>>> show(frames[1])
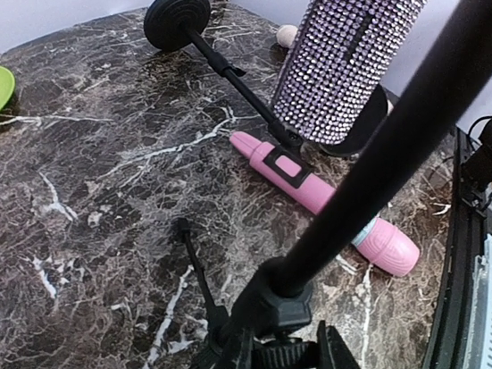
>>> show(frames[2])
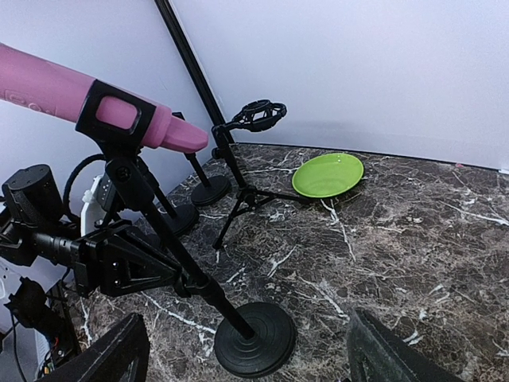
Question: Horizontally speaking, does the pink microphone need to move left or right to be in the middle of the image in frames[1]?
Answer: left

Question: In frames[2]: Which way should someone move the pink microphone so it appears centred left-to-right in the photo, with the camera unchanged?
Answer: right

